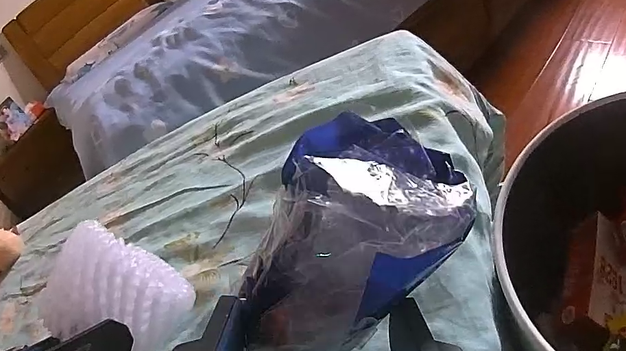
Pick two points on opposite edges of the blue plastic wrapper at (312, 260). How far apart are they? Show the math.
Real size ≈ 7.0 cm
Edges: (245, 330), (423, 146)
Apparent size = √((423 - 245)² + (330 - 146)²) = 256 px
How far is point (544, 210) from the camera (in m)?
0.226
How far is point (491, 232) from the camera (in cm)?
20.0
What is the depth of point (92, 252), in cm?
17.1
